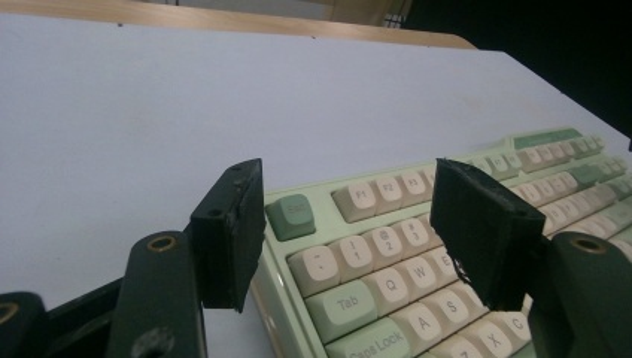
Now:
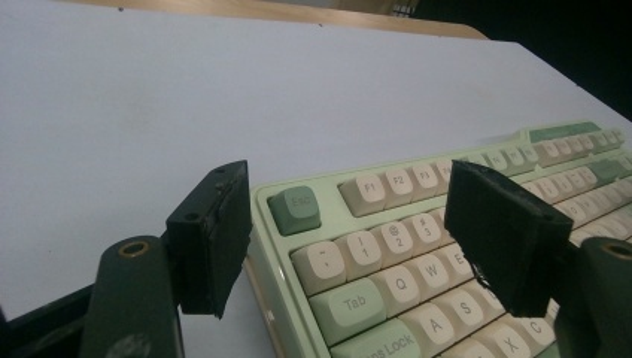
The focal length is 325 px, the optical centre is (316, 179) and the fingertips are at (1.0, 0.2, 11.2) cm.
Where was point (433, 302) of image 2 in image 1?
[421, 301]
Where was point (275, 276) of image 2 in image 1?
[273, 280]
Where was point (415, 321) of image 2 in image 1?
[404, 319]
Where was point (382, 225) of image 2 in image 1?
[373, 230]
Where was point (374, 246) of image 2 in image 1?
[366, 250]
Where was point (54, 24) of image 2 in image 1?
[56, 40]
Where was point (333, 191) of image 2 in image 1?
[326, 199]
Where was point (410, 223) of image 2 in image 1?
[399, 227]
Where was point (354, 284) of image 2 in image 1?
[347, 285]
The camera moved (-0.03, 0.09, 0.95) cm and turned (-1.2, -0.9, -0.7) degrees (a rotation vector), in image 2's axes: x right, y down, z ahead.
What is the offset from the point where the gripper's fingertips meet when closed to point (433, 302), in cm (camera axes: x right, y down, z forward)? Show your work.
Match in image 1: (421, 301)
Lens distortion: small
With the camera's turn undone = (421, 301) rotated by (1.2, 0.9, 0.7) degrees = (424, 295)
Parallax in x = 424 − 433 = -9 px, too small to triangulate
Depth ≈ 13.6 cm
Right of the camera = (x − centre x) × depth / focal length = (433 − 316) × 13.6 / 325 = 4.9 cm
Down from the camera = (y − centre y) × depth / focal length = (302 − 179) × 13.6 / 325 = 5.1 cm
Offset = (right, down, depth) − fingertips = (4.9, 5.1, 13.6) − (1.0, 0.2, 11.2) = (3.9, 4.9, 2.4) cm
Between the fingers? no
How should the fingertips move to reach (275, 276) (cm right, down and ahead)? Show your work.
Match in image 1: (273, 280)
Lens distortion: small
With the camera's turn undone = (273, 280) rotated by (1.2, 0.9, 0.7) degrees = (277, 272)
Parallax in y = 272 − 276 = -4 px, too small to triangulate
Depth ≈ 12.6 cm
Right of the camera = (x − centre x) × depth / focal length = (275 − 316) × 12.6 / 325 = -1.6 cm
Down from the camera = (y − centre y) × depth / focal length = (276 − 179) × 12.6 / 325 = 3.8 cm
Offset = (right, down, depth) − fingertips = (-1.6, 3.8, 12.6) − (1.0, 0.2, 11.2) = (-2.6, 3.6, 1.4) cm
Between the fingers? no
